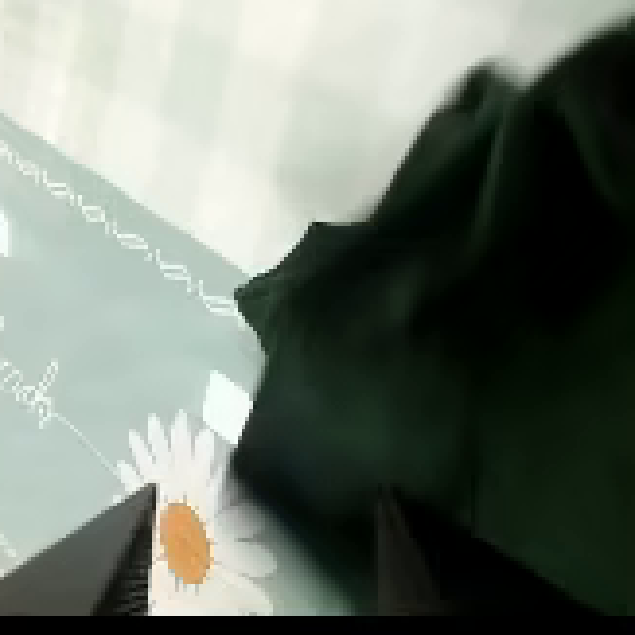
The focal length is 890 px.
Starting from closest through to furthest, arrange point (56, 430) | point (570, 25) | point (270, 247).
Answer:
point (570, 25) < point (270, 247) < point (56, 430)

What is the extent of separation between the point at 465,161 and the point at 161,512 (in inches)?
9.44

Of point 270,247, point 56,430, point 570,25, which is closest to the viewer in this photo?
point 570,25

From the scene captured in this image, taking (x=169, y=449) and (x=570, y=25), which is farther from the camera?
(x=169, y=449)

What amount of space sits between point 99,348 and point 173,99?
13.9 cm

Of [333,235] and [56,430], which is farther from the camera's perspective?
[56,430]

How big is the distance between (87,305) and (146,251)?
63 mm

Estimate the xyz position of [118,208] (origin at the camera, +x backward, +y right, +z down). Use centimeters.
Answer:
(-42.6, -9.6, -5.3)

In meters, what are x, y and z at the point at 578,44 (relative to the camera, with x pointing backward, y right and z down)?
(-0.253, 0.071, -0.075)

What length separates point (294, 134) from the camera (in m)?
0.336

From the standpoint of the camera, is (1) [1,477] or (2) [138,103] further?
(1) [1,477]

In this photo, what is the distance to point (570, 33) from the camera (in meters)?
0.255

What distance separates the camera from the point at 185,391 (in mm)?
404

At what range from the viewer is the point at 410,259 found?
0.300 m

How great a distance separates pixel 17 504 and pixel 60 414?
0.303 feet

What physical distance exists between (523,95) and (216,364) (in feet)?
0.589

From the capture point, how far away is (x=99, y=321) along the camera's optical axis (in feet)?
1.479

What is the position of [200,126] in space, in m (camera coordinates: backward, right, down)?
(-0.375, -0.049, -0.080)

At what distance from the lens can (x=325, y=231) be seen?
1.076ft

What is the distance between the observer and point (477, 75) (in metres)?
0.277

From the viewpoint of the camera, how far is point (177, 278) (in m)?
0.399

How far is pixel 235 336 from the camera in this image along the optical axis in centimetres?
37.3

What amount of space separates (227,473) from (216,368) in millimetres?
47
